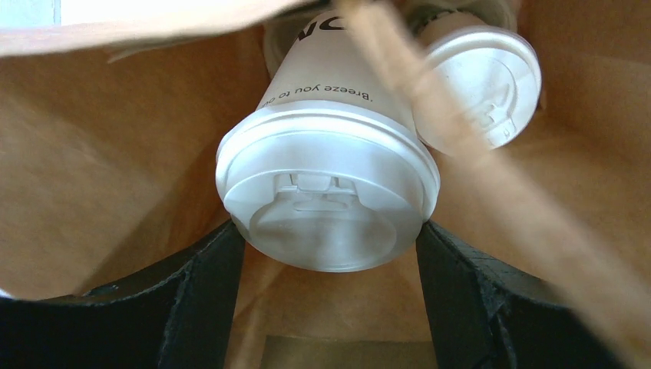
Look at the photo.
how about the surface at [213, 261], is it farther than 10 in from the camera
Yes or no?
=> no
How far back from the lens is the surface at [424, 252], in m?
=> 0.130 m
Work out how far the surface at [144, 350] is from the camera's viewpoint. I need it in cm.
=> 6.7 cm
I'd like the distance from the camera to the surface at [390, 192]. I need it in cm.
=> 10.9 cm
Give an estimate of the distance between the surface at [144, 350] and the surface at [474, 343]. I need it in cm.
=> 7.9 cm
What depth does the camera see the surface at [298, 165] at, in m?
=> 0.104 m
